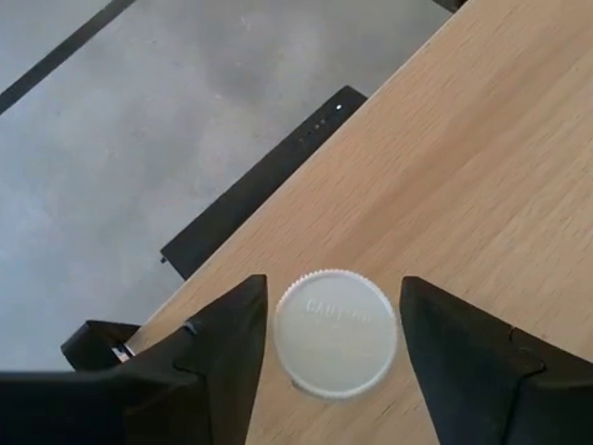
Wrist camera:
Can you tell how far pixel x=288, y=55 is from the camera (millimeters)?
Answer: About 1305 mm
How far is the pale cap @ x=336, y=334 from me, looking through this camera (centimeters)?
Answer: About 8.1 cm
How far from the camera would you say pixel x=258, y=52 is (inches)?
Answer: About 52.0 in
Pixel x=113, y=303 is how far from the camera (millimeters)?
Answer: About 1154 mm
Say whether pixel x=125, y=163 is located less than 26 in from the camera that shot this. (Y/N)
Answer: N
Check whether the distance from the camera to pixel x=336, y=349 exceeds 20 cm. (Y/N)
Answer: N
